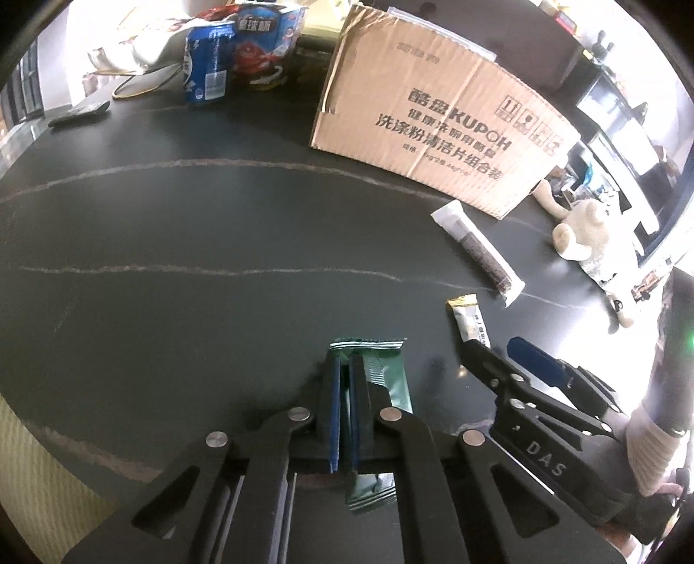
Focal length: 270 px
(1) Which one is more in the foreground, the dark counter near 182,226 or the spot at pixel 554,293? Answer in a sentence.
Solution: The dark counter near 182,226 and the spot at pixel 554,293 differ in depth, and the closer of them is the dark counter near 182,226.
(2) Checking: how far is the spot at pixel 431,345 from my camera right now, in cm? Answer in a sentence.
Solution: Measured from the camera, the spot at pixel 431,345 is 17 centimetres away.
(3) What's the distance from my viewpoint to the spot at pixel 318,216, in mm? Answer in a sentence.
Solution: From the viewpoint of this photo, the spot at pixel 318,216 is 194 millimetres away.
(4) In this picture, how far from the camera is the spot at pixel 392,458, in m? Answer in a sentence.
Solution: The camera is separated from the spot at pixel 392,458 by 0.07 metres.
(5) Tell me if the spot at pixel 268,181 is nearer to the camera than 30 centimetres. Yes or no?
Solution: Yes
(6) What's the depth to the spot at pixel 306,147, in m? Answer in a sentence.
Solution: The depth of the spot at pixel 306,147 is 0.23 metres.
